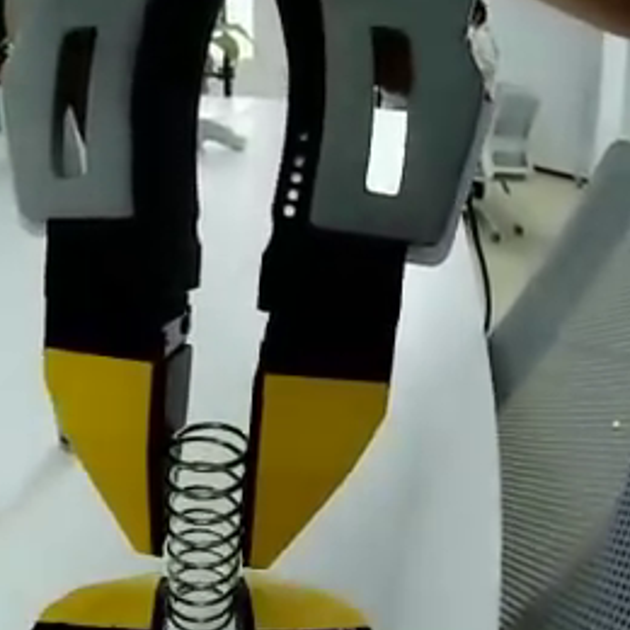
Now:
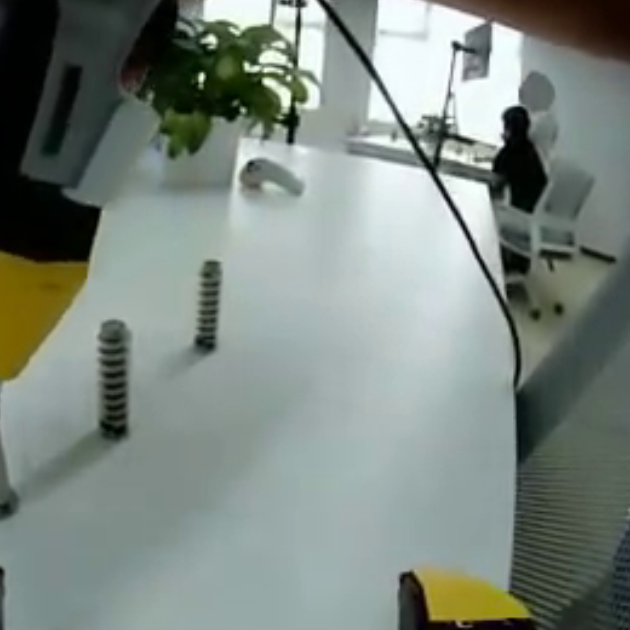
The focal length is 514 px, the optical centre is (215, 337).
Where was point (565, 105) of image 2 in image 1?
[504, 29]
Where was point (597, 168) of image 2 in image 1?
[542, 89]
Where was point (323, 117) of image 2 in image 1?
[258, 67]
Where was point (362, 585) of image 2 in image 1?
[351, 578]
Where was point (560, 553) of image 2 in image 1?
[553, 506]
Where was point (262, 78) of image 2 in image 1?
hidden
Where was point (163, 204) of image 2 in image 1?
hidden
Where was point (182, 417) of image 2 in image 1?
hidden
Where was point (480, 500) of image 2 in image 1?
[465, 465]
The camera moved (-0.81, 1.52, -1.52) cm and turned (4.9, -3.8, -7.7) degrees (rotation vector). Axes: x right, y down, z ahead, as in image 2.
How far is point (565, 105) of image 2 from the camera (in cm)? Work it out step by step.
In image 1: (504, 29)
Lens distortion: too large to triangulate
Depth by eye ≈ 371.8 cm
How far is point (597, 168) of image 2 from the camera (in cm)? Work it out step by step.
In image 1: (542, 89)
Lens distortion: too large to triangulate
Depth by eye ≈ 376.8 cm
